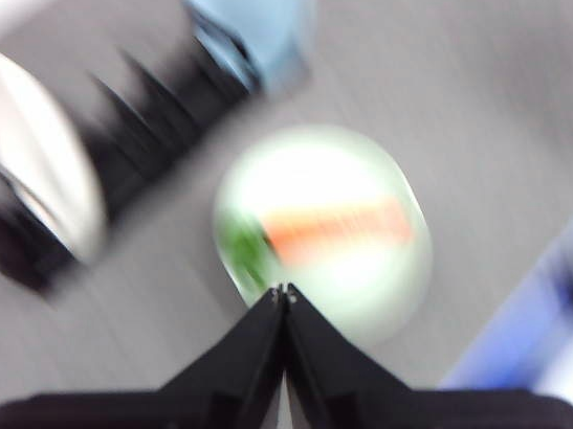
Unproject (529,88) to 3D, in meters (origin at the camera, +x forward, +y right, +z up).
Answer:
(0.541, 0.275, 0.143)

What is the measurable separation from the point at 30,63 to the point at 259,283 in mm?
475

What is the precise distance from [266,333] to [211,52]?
1.786 ft

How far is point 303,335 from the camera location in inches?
3.89

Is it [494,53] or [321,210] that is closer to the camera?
[321,210]

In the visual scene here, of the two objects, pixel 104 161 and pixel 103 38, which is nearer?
pixel 104 161

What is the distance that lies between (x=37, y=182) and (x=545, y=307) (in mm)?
520

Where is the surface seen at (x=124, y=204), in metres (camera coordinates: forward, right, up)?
(0.524, -0.179, 0.011)

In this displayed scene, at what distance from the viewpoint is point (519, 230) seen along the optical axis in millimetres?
471

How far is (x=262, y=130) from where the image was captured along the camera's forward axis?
566 millimetres

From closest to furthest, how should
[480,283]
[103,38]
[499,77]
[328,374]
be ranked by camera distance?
[328,374] → [480,283] → [499,77] → [103,38]

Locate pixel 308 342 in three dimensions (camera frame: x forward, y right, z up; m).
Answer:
(0.096, 0.004, -0.026)

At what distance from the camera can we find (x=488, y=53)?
1.866ft

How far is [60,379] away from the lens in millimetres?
466

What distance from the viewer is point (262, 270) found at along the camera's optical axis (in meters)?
0.486

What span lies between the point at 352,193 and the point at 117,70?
36.8cm

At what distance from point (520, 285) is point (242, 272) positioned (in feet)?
0.872

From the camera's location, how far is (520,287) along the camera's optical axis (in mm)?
448

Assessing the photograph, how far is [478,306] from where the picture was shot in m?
0.446

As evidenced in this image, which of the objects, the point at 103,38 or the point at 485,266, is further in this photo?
the point at 103,38

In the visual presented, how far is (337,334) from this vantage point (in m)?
0.100

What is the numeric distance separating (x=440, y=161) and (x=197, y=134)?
0.275 meters

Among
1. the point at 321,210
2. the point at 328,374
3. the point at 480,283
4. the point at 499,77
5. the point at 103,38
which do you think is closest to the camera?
the point at 328,374
